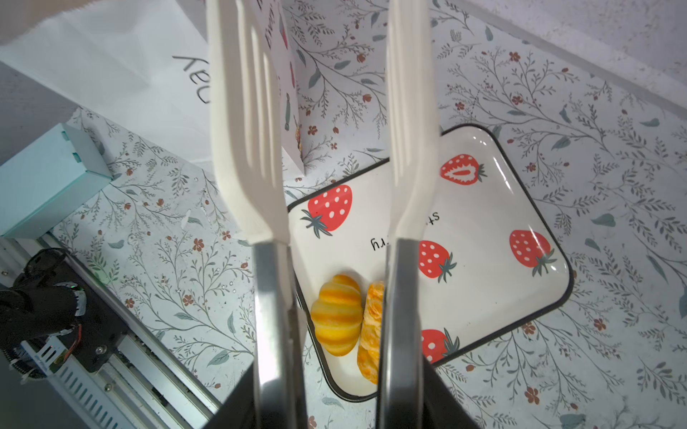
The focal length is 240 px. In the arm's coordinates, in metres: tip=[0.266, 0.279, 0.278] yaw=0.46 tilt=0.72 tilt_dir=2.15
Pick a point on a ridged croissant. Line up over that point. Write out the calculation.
Ridged croissant: at (337, 307)
Where the gripper would land: (356, 295)
Gap right in the picture ~ -0.023 m
Gap up in the picture ~ -0.012 m
Picture right, in the arm's axes = (cos(yaw), sin(yaw)) = (cos(0.46), sin(0.46)) = (0.896, 0.444)
Picture up, in the arm's axes = (-sin(yaw), cos(yaw)) = (-0.444, 0.896)
Move = gap right * picture right + gap up * picture up = -0.023 * (0.896, 0.444) + (-0.012) * (-0.444, 0.896) = (-0.015, -0.021) m
Target = tip + move = (0.266, 0.279) + (-0.015, -0.021) = (0.251, 0.258) m
Distance to move = sqrt((-0.015)**2 + (-0.021)**2) = 0.026 m
Lined up to begin with (within 0.02 m)? 0.026 >= 0.02, so no
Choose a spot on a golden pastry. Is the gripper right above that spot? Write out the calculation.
Golden pastry: at (370, 334)
Where the gripper would land: (356, 295)
Gap right in the picture ~ 0.017 m
Gap up in the picture ~ -0.041 m
Picture right, in the arm's axes = (cos(yaw), sin(yaw)) = (cos(0.46), sin(0.46)) = (0.896, 0.444)
Picture up, in the arm's axes = (-sin(yaw), cos(yaw)) = (-0.444, 0.896)
Move = gap right * picture right + gap up * picture up = 0.017 * (0.896, 0.444) + (-0.041) * (-0.444, 0.896) = (0.033, -0.029) m
Target = tip + move = (0.266, 0.279) + (0.033, -0.029) = (0.299, 0.250) m
Distance to move = sqrt(0.033**2 + (-0.029)**2) = 0.044 m
Lined up (within 0.02 m)? 0.044 >= 0.02, so no
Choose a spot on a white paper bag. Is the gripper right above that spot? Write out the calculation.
White paper bag: at (120, 55)
Where the gripper would land: (356, 295)
Gap right in the picture ~ -0.136 m
Gap up in the picture ~ 0.148 m
Picture right, in the arm's axes = (cos(yaw), sin(yaw)) = (cos(0.46), sin(0.46)) = (0.896, 0.444)
Picture up, in the arm's axes = (-sin(yaw), cos(yaw)) = (-0.444, 0.896)
Move = gap right * picture right + gap up * picture up = -0.136 * (0.896, 0.444) + 0.148 * (-0.444, 0.896) = (-0.188, 0.072) m
Target = tip + move = (0.266, 0.279) + (-0.188, 0.072) = (0.078, 0.351) m
Distance to move = sqrt((-0.188)**2 + 0.072**2) = 0.201 m
Lined up (within 0.02 m)? 0.201 >= 0.02, so no
